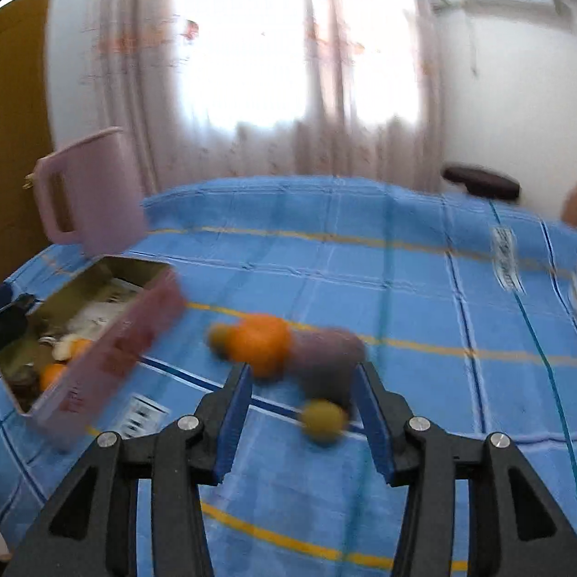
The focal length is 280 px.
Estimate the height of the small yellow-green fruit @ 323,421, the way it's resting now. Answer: 1.9 cm
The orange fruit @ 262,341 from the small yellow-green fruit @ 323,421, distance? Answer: 6.6 cm
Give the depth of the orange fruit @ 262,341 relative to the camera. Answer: 18.3 cm
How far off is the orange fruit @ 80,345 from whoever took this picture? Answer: 17.6 cm
